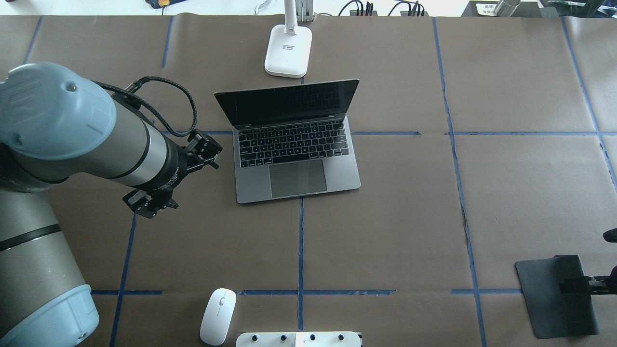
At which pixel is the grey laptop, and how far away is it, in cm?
(263, 121), 89.5 cm
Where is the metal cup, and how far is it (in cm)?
(506, 8), 107.5 cm
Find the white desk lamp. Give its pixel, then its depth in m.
(288, 53), 0.966 m
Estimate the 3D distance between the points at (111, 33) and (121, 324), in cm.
82.8
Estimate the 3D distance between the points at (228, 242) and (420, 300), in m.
0.457
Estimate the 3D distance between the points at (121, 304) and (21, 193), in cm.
54.2
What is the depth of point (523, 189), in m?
0.850
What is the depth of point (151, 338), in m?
0.717
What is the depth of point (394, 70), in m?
0.976
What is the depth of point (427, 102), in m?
0.935
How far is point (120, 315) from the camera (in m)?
0.735
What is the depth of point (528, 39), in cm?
102.2
